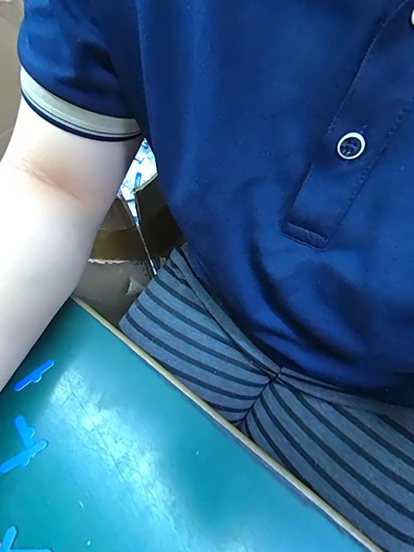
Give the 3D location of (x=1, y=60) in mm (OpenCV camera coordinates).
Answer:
(-582, -609, 876)

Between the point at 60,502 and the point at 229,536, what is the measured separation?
9.0 centimetres

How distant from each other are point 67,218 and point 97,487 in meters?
0.172

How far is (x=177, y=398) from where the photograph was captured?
194 mm

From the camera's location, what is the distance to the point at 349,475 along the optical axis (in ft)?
0.923

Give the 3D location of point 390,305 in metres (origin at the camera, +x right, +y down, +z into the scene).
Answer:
(0.090, 0.015, 0.151)

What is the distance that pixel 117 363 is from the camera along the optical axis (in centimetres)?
20.8

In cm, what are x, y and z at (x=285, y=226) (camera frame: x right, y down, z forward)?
(4.6, -2.9, 18.2)

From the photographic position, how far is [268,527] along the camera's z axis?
0.515 ft

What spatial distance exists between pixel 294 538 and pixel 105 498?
0.099m

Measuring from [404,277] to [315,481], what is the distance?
0.244 m

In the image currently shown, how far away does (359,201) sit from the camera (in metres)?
0.155

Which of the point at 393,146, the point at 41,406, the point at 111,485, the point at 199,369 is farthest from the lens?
the point at 199,369

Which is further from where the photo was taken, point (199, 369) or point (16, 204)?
point (199, 369)

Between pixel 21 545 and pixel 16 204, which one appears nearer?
pixel 21 545

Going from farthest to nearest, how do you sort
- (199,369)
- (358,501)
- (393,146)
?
(199,369)
(358,501)
(393,146)

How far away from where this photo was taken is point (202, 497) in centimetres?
16.4

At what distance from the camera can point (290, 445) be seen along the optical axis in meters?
0.314

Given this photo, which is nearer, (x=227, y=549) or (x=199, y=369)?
(x=227, y=549)

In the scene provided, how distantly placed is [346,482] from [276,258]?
23.4cm

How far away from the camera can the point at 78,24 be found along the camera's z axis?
164mm

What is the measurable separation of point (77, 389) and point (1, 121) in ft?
3.495

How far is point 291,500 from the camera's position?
0.536 feet
